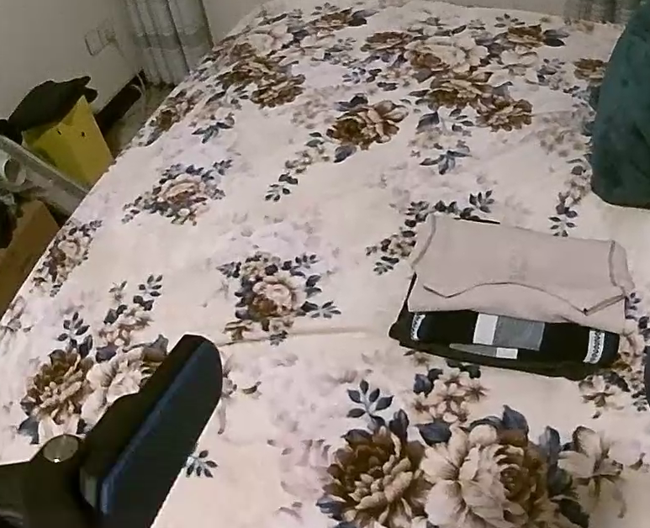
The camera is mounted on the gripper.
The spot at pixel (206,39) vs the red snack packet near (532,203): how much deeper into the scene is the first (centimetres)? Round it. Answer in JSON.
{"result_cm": null}
How far does the camera sit from the floral bed near (292,153) (centimetres)? Round it. Answer in JSON.
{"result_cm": 107}
Where in the image do you see a folded beige garment, and how far from the camera (in centimetres)? Answer in JSON.
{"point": [515, 271], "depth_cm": 69}
